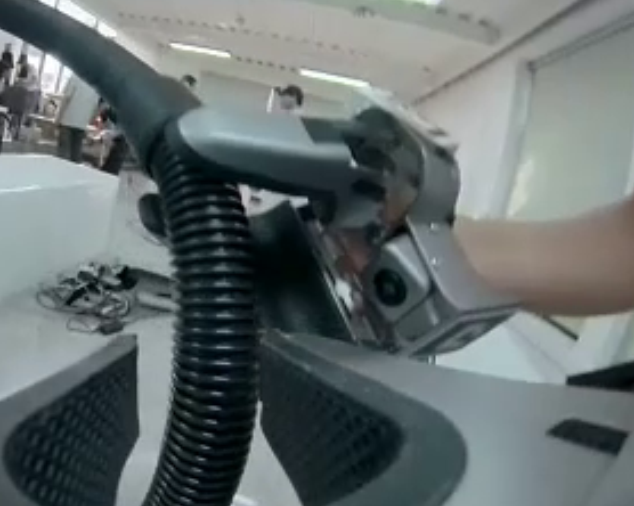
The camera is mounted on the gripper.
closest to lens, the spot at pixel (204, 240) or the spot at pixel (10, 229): the spot at pixel (204, 240)
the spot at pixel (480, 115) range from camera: 391.9 cm
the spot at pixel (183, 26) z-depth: 442.4 cm
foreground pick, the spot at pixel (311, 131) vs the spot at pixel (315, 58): the spot at pixel (311, 131)
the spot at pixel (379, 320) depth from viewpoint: 18.9 cm
